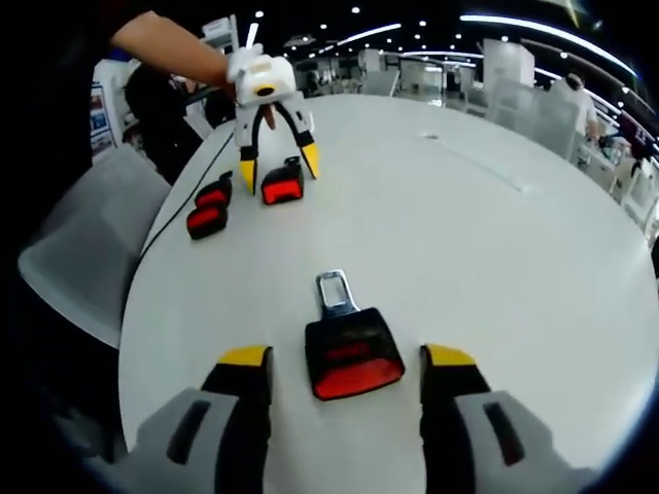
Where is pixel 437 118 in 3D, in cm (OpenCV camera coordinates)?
(34.4, -46.0, 58.9)

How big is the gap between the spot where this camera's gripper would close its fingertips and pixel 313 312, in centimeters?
3.8

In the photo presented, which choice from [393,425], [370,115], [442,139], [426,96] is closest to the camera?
[393,425]

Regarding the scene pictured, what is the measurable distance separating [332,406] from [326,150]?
1.306ft

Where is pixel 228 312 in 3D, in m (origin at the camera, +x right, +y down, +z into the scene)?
(-0.088, 0.049, 0.156)

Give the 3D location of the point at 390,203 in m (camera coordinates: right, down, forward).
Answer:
(0.060, -0.056, 0.236)

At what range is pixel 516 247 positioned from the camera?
6.67 inches

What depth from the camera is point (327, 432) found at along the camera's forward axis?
9.2 cm

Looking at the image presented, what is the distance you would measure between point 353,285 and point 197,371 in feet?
0.46

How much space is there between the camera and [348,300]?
0.499ft

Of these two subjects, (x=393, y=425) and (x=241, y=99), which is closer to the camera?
(x=393, y=425)

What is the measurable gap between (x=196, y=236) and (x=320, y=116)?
2.192ft

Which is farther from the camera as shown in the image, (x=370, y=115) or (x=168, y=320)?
(x=370, y=115)

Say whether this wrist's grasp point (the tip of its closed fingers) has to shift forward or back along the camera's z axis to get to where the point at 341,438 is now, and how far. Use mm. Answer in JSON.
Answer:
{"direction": "back", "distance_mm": 37}

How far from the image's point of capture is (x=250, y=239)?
0.715ft

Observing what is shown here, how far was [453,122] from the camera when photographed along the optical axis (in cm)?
55.5

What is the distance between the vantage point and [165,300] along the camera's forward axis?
0.552ft

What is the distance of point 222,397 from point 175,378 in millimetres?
112

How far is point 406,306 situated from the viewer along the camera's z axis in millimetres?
147

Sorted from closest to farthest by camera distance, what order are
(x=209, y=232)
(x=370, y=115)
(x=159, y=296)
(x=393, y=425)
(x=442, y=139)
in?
(x=393, y=425) < (x=159, y=296) < (x=209, y=232) < (x=442, y=139) < (x=370, y=115)

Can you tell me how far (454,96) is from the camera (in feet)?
11.96

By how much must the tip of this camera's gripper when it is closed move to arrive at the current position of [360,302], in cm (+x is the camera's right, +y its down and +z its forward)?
(1.3, -2.6, 2.8)

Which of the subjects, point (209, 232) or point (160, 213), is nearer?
point (209, 232)

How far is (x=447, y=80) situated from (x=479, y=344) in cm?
621.8

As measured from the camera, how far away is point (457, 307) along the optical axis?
139 millimetres

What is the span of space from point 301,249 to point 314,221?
0.135ft

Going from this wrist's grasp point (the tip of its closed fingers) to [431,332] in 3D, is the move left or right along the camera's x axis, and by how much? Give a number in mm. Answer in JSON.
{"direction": "right", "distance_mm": 59}
